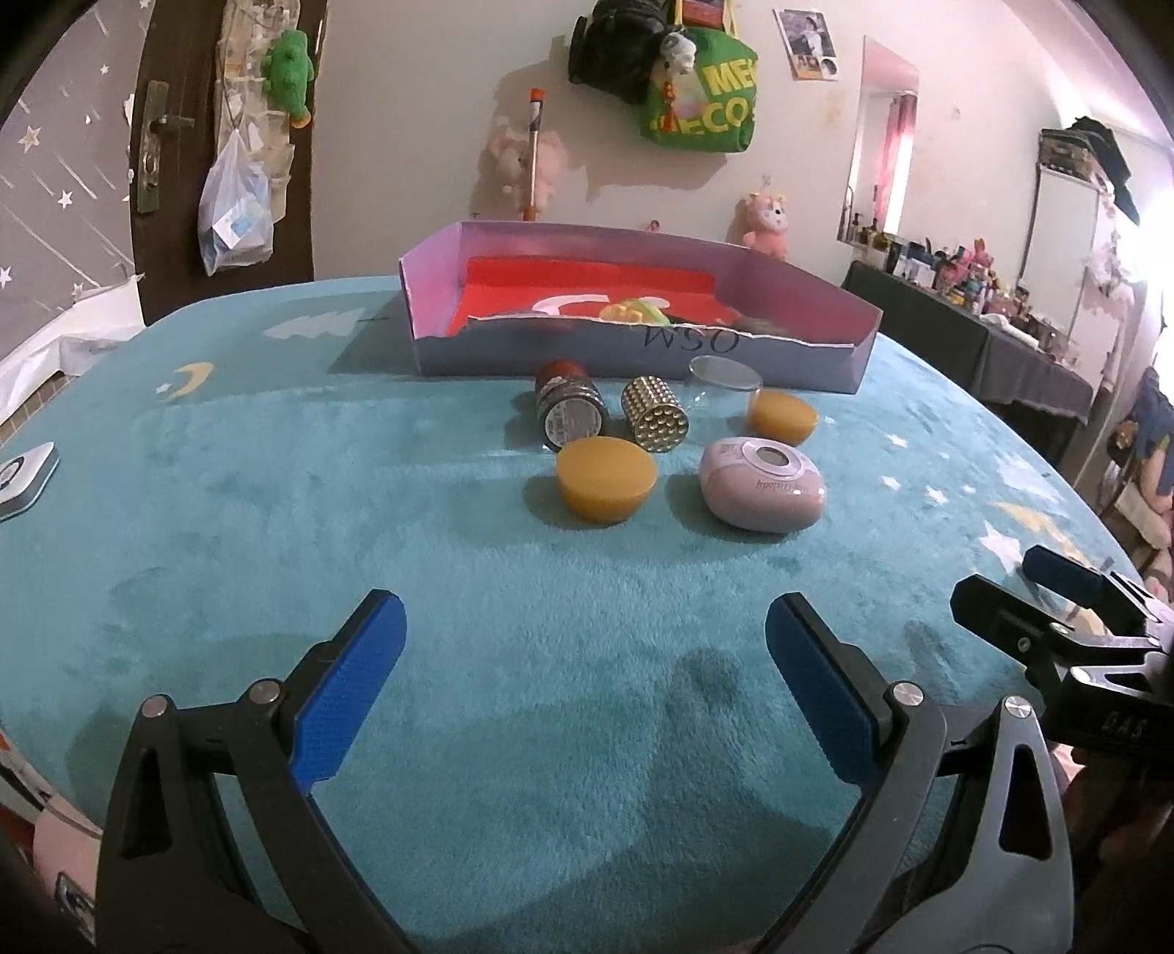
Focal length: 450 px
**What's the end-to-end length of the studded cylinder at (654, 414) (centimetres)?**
around 3.8 cm

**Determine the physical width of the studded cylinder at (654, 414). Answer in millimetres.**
About 25 mm, judging by the image.

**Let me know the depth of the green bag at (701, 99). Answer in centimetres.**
86.0 cm, roughly.

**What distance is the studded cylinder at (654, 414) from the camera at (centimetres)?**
Its depth is about 19.4 cm.

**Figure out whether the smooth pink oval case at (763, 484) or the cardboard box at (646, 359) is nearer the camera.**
The nearer one is the smooth pink oval case.

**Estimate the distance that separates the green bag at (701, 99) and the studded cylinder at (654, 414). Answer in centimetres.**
About 118.4 cm, straight-line.

